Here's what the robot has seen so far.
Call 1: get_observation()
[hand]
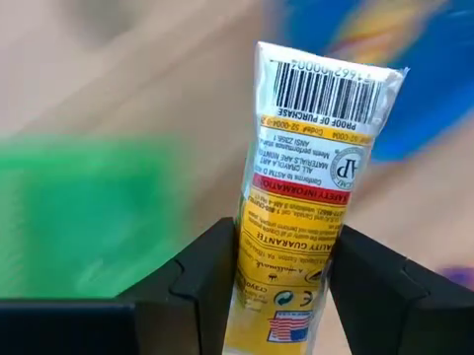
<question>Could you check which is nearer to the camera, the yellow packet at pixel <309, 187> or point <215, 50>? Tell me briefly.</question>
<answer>The yellow packet at pixel <309, 187> is in front.</answer>
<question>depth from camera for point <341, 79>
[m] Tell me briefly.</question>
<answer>I'd estimate 0.074 m.</answer>
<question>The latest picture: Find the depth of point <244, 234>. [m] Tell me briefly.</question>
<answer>Its depth is about 0.089 m.</answer>
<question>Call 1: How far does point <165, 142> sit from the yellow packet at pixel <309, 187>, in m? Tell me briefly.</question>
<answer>Around 0.149 m.</answer>
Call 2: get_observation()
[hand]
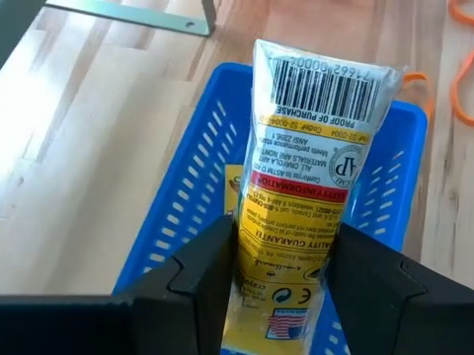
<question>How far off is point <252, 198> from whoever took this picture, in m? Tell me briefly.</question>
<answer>Close to 0.084 m.</answer>
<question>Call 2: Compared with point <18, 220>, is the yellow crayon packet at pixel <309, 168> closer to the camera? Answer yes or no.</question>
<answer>Yes.</answer>
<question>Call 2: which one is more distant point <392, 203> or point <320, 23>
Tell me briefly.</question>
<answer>My answer is point <320, 23>.</answer>
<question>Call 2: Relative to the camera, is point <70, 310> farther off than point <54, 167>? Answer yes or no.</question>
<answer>No.</answer>
